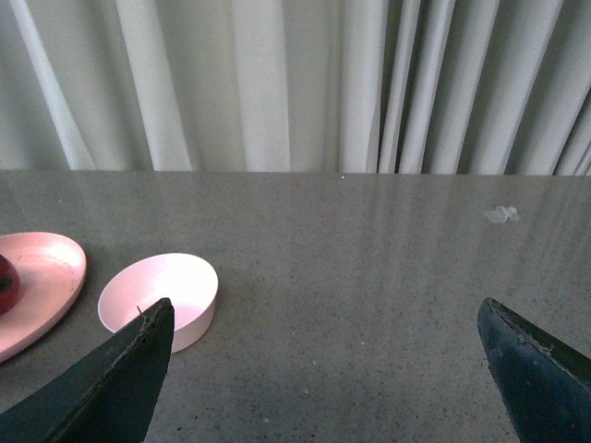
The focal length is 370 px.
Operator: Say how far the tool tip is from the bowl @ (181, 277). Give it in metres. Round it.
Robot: It measures 0.35 m.
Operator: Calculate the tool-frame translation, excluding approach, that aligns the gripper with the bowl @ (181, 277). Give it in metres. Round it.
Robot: The alignment correction needed for the bowl @ (181, 277) in the end effector's frame is 0.14 m to the left and 0.19 m down.
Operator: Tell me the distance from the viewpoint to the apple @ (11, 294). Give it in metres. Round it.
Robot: That's 0.40 m.
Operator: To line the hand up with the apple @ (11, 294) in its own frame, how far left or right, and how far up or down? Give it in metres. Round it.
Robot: Go 0.32 m to the left and 0.19 m down.
